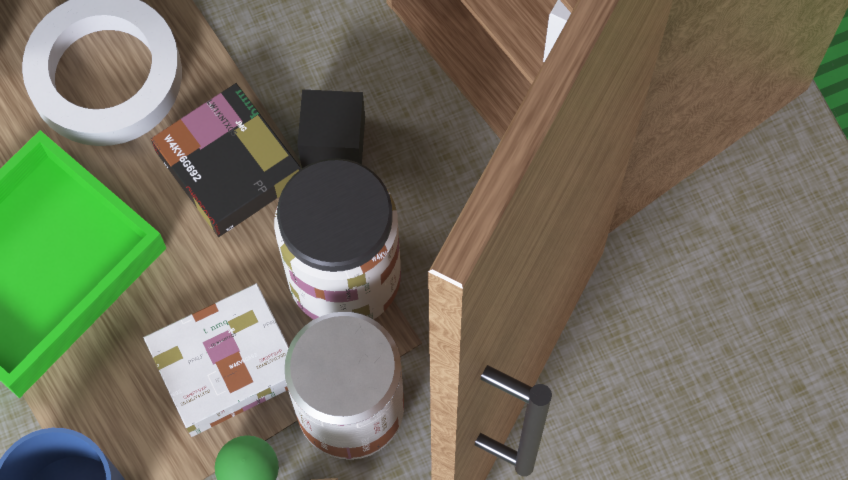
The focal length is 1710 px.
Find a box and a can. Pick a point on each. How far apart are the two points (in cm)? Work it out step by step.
Box: at (221, 359), depth ≈ 116.5 cm
Can: at (345, 384), depth ≈ 107.5 cm
Difference in the image plane ≈ 8.9 cm
Depth difference = 116.5 − 107.5 = 9.0 cm
Distance = √(difference in the image plane² + depth difference²) = √(8.9² + 9.0²) = 12.7 cm
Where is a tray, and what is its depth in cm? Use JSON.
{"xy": [60, 257], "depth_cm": 121.8}
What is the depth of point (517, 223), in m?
0.684
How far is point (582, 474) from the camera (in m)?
1.168
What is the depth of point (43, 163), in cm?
124.2
